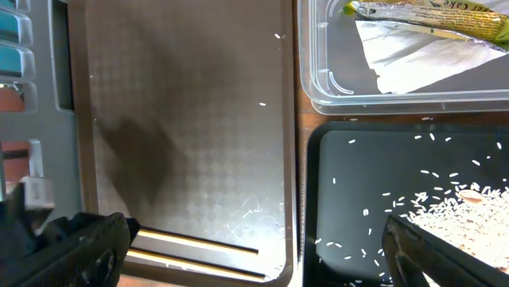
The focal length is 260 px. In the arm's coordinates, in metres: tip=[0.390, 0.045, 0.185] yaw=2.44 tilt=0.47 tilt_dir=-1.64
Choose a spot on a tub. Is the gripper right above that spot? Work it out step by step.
Tub: at (319, 91)
Going straight down, the gripper lands at: (304, 166)
Gap right in the picture ≈ 0.014 m
Gap up in the picture ≈ 0.079 m
Picture right, in the arm's axes = (cos(yaw), sin(yaw)) = (cos(2.44), sin(2.44)) = (-0.764, 0.645)
Picture up, in the arm's axes = (-sin(yaw), cos(yaw)) = (-0.645, -0.764)
Move = gap right × picture right + gap up × picture up = 0.014 × (-0.764, 0.645) + 0.079 × (-0.645, -0.764) = (-0.062, -0.051) m
Target = tip + move = (0.390, 0.045) + (-0.062, -0.051) = (0.328, -0.006) m
Distance to move = √((-0.062)² + (-0.051)²) = 0.080 m
Lined up (within 0.02 m)? 0.080 ≥ 0.02, so no
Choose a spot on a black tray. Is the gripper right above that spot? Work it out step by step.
Black tray: at (349, 159)
Going straight down, the gripper lands at: (304, 166)
Gap right in the picture ≈ 0.045 m
Gap up in the picture ≈ 0.009 m
Picture right, in the arm's axes = (cos(yaw), sin(yaw)) = (cos(2.44), sin(2.44)) = (-0.764, 0.645)
Picture up, in the arm's axes = (-sin(yaw), cos(yaw)) = (-0.645, -0.764)
Move = gap right × picture right + gap up × picture up = 0.045 × (-0.764, 0.645) + 0.009 × (-0.645, -0.764) = (-0.040, 0.022) m
Target = tip + move = (0.390, 0.045) + (-0.040, 0.022) = (0.350, 0.067) m
Distance to move = √((-0.040)² + 0.022²) = 0.046 m
Lined up (within 0.02 m)? 0.046 ≥ 0.02, so no
